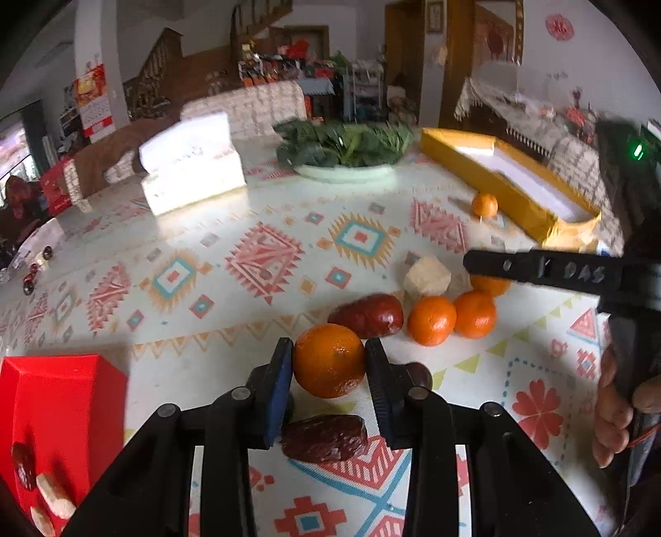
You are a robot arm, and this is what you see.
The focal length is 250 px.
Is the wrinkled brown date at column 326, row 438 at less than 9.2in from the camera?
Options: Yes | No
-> Yes
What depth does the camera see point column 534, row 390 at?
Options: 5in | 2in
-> 5in
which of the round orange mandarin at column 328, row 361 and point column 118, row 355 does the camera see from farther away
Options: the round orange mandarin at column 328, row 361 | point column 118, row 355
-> point column 118, row 355
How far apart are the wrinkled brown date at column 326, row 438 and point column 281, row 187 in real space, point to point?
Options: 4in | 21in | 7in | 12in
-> 12in
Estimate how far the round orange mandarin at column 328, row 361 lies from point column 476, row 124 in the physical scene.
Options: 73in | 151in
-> 73in
